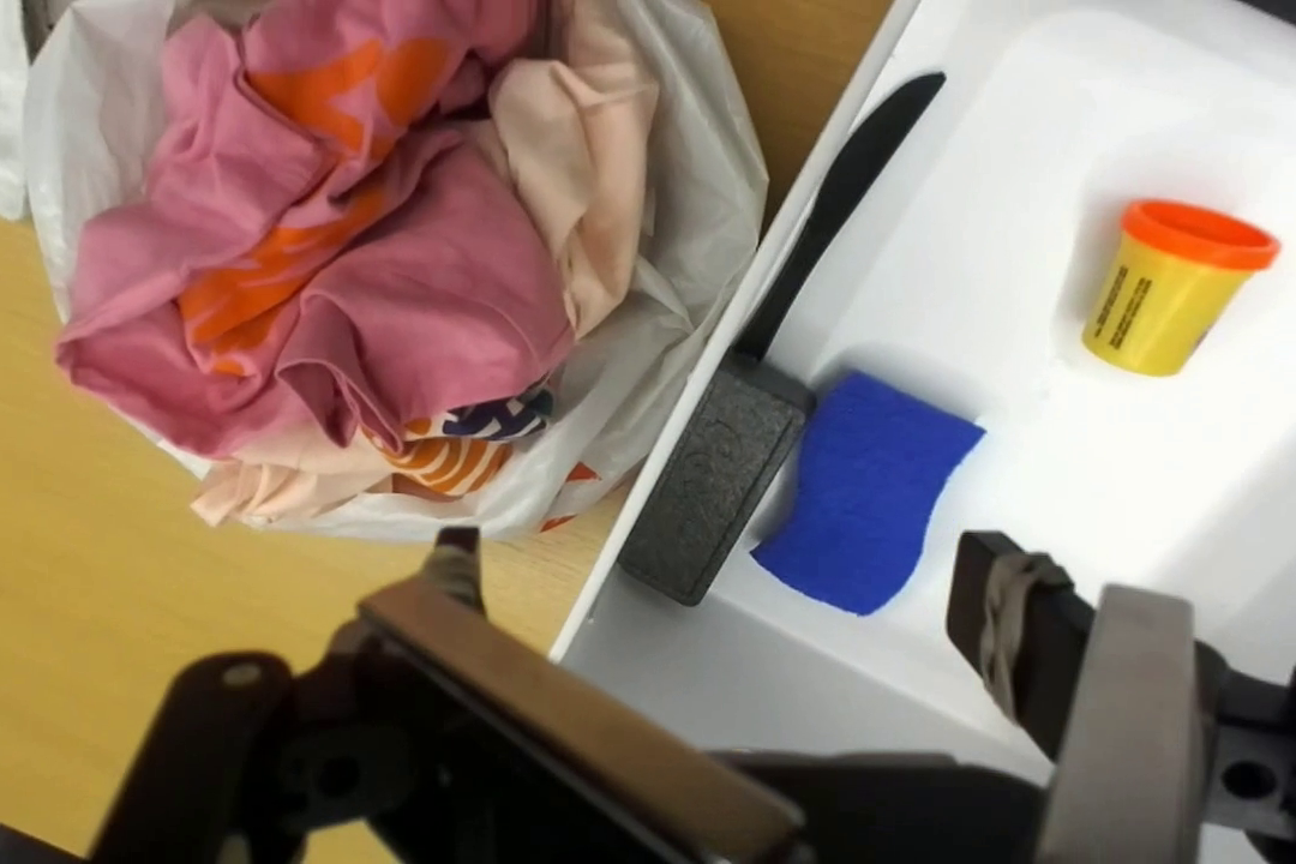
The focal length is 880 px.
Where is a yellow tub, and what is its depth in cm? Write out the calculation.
Pixel: (1156, 305)
Endpoints: (1153, 376), (1208, 209)
Apparent size = sqrt((1208 - 1153)^2 + (376 - 209)^2) = 176 px
True size: about 6.6 cm
Depth = focal length * true size / apparent size = 880 * 6.6 / 176 = 33.0 cm
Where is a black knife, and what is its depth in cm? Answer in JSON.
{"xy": [844, 198], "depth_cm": 39.0}
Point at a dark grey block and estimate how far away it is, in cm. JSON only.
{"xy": [718, 480], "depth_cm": 42.4}
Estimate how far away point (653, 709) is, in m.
0.41
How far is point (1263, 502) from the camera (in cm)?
39.3
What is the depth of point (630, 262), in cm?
34.6
